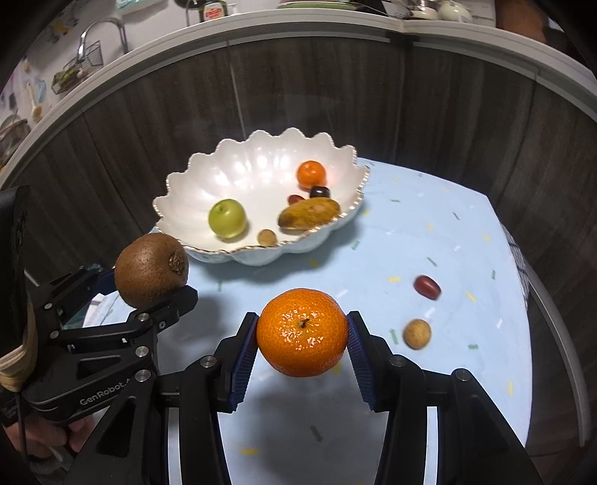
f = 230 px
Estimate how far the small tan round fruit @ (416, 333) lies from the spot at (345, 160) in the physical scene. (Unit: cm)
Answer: The distance is about 25.0 centimetres.
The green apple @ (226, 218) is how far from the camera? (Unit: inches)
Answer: About 10.2 inches.
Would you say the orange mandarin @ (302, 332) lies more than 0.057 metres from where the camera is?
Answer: yes
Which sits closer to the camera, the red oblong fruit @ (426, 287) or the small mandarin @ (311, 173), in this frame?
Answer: The closer one is the red oblong fruit.
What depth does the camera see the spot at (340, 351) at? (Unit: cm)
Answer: 10.2 centimetres from the camera.
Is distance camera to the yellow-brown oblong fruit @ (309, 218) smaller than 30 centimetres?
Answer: yes
